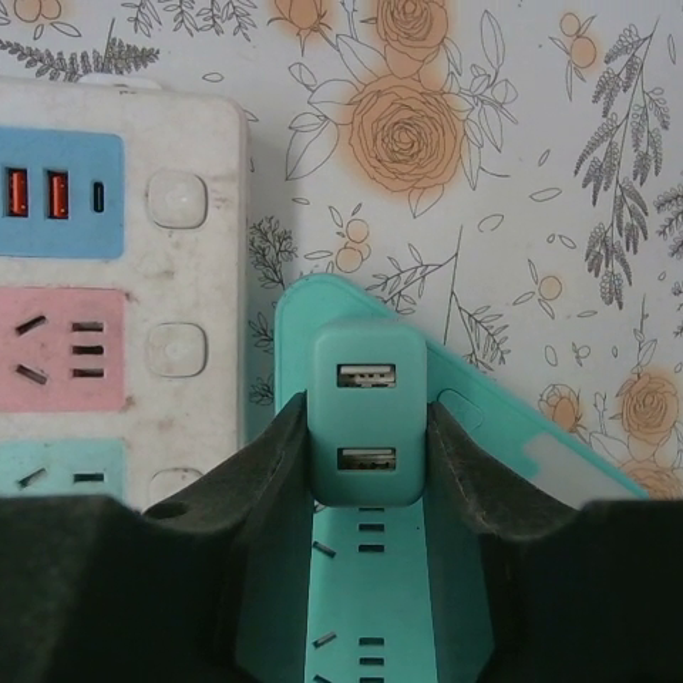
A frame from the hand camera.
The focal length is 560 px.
### Relative to the photo, should the teal USB plug be pushed down or up so it arrives at the triangular teal socket?
1: up 2: down
2

### Hey, quick question: would the teal USB plug be too wide for the gripper if the fingers open to 5 cm?
1: Yes 2: No
2

